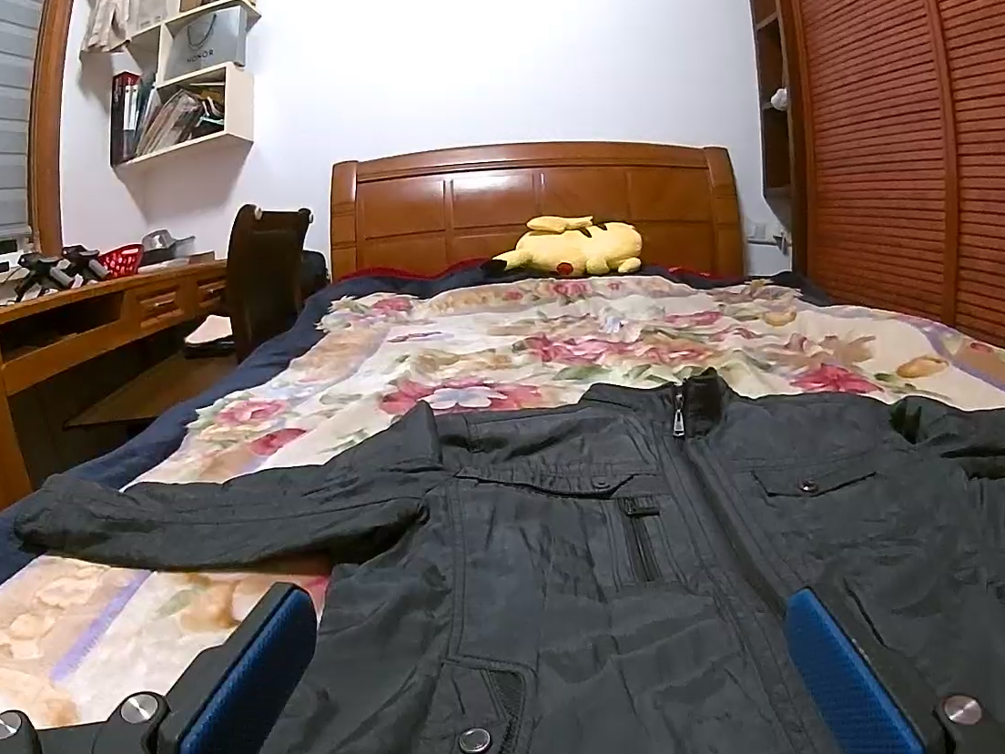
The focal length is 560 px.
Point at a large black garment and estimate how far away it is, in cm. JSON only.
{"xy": [570, 584], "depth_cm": 30.0}
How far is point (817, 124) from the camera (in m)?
1.325
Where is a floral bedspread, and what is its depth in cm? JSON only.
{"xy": [332, 394], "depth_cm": 74.6}
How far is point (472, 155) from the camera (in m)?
1.685
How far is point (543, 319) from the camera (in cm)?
121.7
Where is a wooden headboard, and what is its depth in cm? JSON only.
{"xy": [433, 209], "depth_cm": 169.8}
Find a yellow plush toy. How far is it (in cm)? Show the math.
Location: (570, 247)
Opposite edges: (517, 245), (641, 245)
Apparent size = 641 - 517 = 124 px
Physical size: about 36.6 cm
Depth = focal length * physical size / apparent size = 560 * 36.6 / 124 = 165.3 cm
